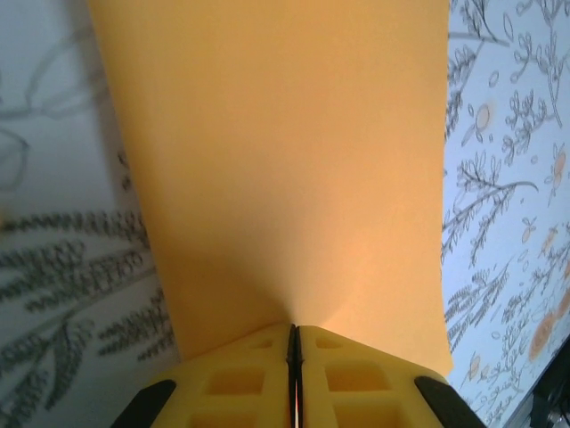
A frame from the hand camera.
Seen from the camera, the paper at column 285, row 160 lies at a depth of 0.078 m.
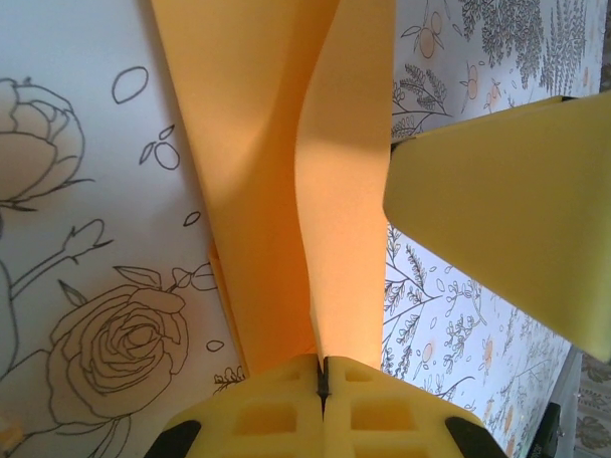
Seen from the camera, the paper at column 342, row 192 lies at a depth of 0.096 m.
